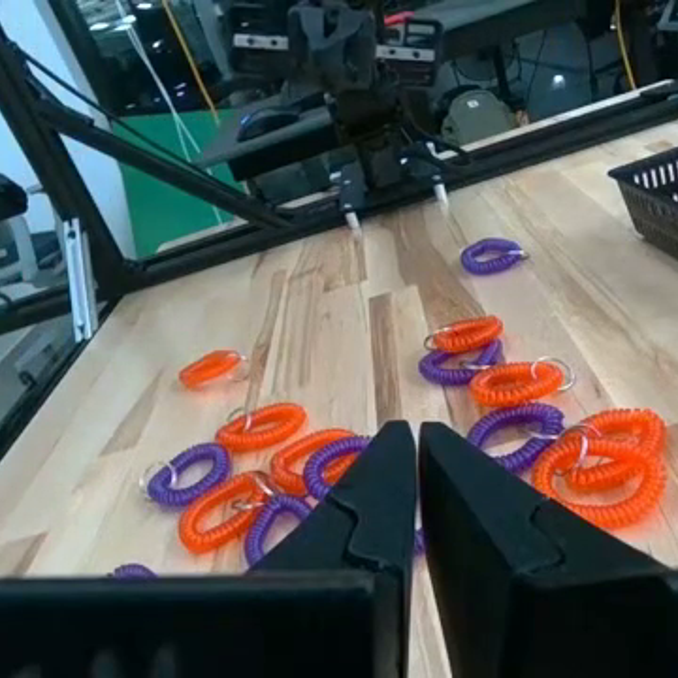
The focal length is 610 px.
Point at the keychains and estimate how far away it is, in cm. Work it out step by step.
Location: (507, 385)
Edge pixels: (471, 395), (564, 369)
Size in the image = √((564 - 471)² + (395 - 369)²) = 97 px
Physical size ≈ 5.5 cm
Depth = focal length · physical size / size in the image = 610 · 5.5 / 97 = 34.6 cm
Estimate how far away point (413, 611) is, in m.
0.26
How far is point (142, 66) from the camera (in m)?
2.70
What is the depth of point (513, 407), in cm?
34.0
